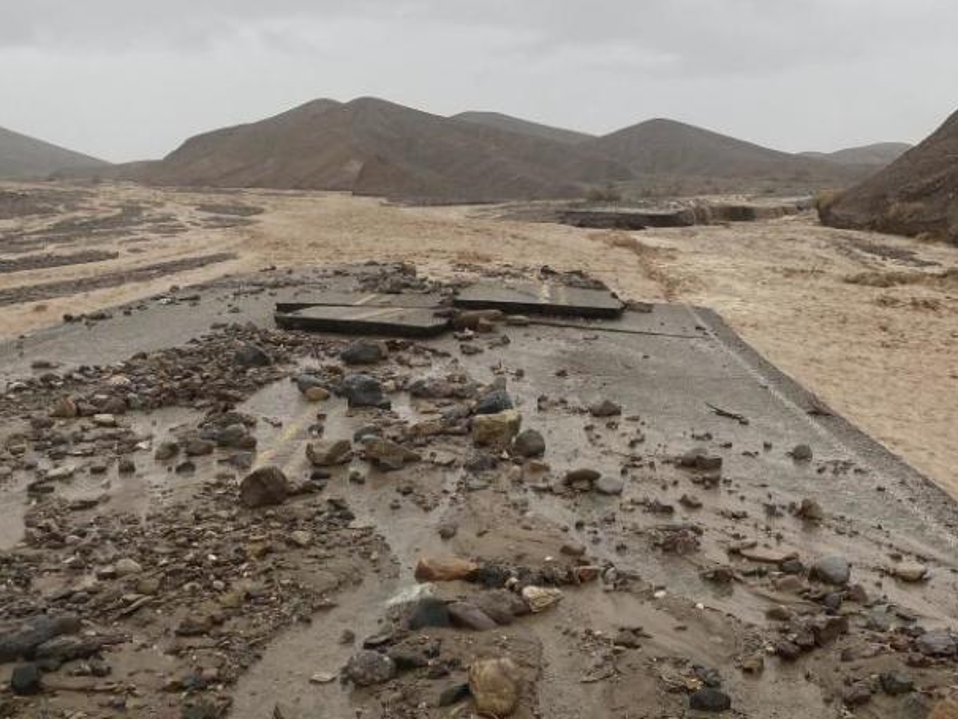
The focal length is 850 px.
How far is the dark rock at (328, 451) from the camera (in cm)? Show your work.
Edge pixels: (305, 454), (352, 451)
Physical size ≈ 28.8 cm
Apparent size = sqrt((352 - 305)^2 + (454 - 451)^2) = 47 px
Depth = focal length * physical size / apparent size = 850 * 28.8 / 47 = 520.9 cm
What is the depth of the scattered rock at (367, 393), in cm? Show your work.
Edge pixels: (341, 391), (386, 391)
Physical size ≈ 34.9 cm
Apparent size = 386 - 341 = 45 px
Depth = focal length * physical size / apparent size = 850 * 34.9 / 45 = 659.2 cm
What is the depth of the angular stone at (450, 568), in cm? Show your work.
Edge pixels: (414, 569), (478, 569)
Physical size ≈ 28.5 cm
Apparent size = 478 - 414 = 64 px
Depth = focal length * physical size / apparent size = 850 * 28.5 / 64 = 378.5 cm
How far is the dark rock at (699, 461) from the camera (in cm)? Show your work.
Edge pixels: (675, 460), (722, 459)
Physical size ≈ 30.7 cm
Apparent size = sqrt((722 - 675)^2 + (460 - 459)^2) = 47 px
Depth = focal length * physical size / apparent size = 850 * 30.7 / 47 = 555.2 cm
